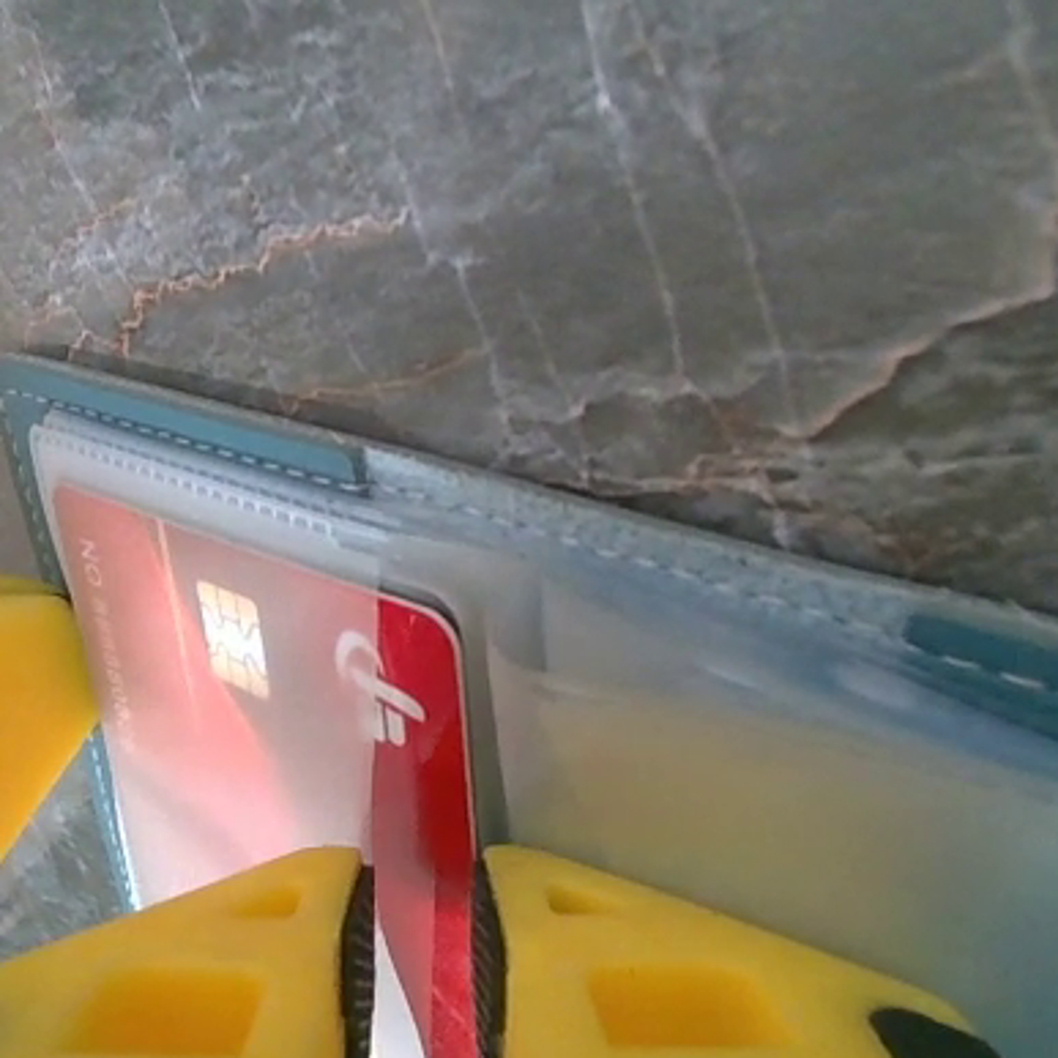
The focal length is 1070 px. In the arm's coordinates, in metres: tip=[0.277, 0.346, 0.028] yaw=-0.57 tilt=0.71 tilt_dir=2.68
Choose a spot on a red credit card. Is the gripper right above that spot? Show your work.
Red credit card: pixel (280, 695)
Spot straight below the gripper: (434, 882)
Gap right in the image ~ -0.020 m
Gap up in the image ~ 0.010 m
Image right, in the arm's axes = (cos(yaw), sin(yaw)) = (cos(-0.57), sin(-0.57)) = (0.842, -0.540)
Image up, in the arm's axes = (-sin(yaw), cos(yaw)) = (0.540, 0.842)
Move = gap right * image right + gap up * image up = -0.020 * (0.842, -0.540) + 0.010 * (0.540, 0.842) = (-0.011, 0.019) m
Target = tip + move = (0.277, 0.346) + (-0.011, 0.019) = (0.266, 0.365) m
Length of the move = sqrt((-0.011)**2 + 0.019**2) = 0.022 m
Lined up (within 0.02 m)? 0.022 >= 0.02, so no
